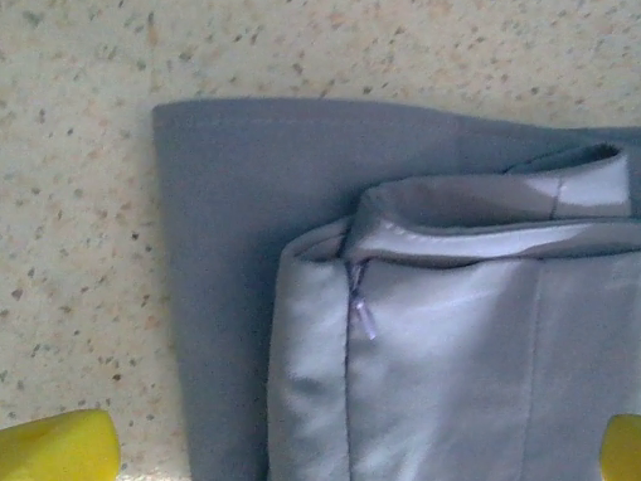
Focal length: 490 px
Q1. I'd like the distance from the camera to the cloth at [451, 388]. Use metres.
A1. Looks like 0.170 m.

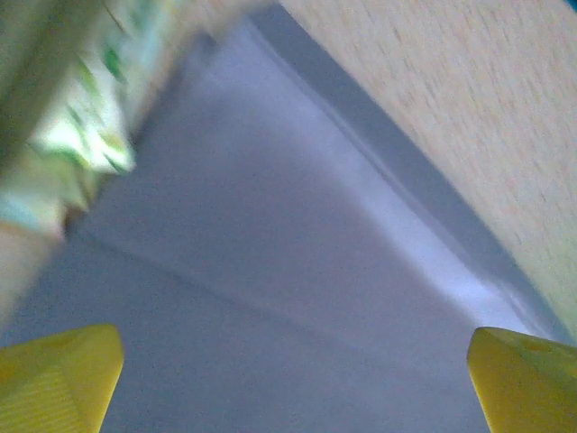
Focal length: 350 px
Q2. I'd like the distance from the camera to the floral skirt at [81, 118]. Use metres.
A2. Looks like 0.121 m.

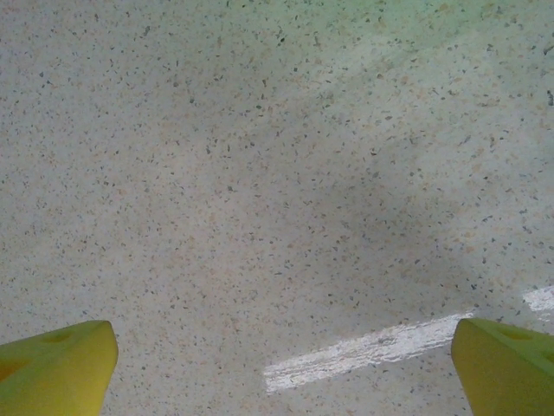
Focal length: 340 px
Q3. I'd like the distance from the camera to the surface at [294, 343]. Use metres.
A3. Looks like 0.241 m.

